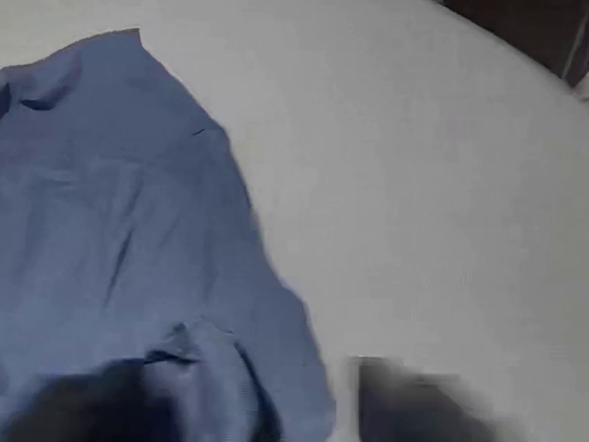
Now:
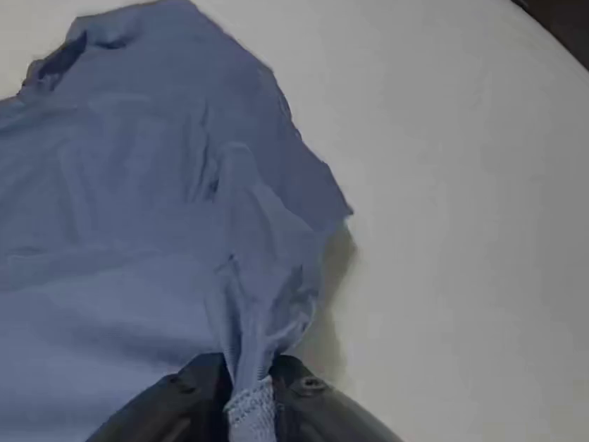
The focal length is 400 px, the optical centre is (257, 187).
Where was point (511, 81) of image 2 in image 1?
[537, 151]
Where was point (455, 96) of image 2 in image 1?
[481, 194]
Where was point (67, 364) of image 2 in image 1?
out of view
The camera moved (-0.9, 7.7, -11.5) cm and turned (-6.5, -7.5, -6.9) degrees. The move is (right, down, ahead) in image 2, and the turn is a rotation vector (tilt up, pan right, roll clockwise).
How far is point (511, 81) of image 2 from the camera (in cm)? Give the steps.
Match in image 1: (537, 151)
Lens distortion: too large to triangulate
Depth ~ 32.8 cm
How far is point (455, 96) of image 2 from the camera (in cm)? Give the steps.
Match in image 1: (481, 194)
Lens distortion: too large to triangulate
Depth ~ 31.2 cm
